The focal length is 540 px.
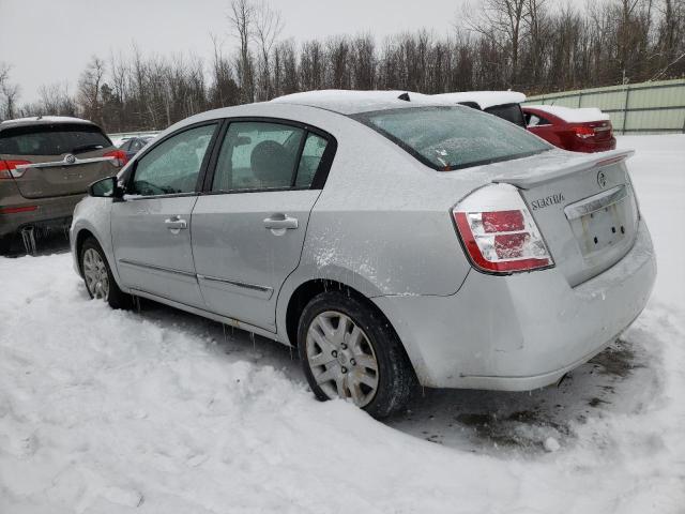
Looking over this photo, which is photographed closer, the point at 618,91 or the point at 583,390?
the point at 583,390

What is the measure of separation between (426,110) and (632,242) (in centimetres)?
130

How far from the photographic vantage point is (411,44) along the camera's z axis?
136 feet

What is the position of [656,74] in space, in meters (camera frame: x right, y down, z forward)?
(16.46, -9.56, 28.16)

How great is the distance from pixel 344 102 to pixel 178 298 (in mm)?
1779

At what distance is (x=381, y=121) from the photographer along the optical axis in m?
2.79

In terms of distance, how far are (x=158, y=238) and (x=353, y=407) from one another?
6.22ft

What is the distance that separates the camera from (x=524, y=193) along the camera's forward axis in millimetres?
2184

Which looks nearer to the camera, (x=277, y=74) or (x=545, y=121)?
(x=545, y=121)

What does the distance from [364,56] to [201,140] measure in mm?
40895

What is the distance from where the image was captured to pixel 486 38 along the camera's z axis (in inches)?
1512

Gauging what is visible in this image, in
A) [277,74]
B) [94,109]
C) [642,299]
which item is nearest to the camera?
[642,299]

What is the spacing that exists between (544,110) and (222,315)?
345 inches

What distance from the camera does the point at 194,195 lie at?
3.43 m

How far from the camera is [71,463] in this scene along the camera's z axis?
2402 mm

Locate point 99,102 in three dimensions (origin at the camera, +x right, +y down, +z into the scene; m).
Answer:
(-26.59, -16.89, 58.69)

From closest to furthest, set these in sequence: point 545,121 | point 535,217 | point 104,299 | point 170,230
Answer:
1. point 535,217
2. point 170,230
3. point 104,299
4. point 545,121

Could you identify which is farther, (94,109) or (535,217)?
(94,109)

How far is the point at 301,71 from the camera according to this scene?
42656mm

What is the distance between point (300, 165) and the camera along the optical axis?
286 cm

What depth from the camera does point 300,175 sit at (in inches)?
112

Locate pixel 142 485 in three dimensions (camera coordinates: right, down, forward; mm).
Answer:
(-836, 957, 2250)

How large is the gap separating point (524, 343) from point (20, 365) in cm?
314
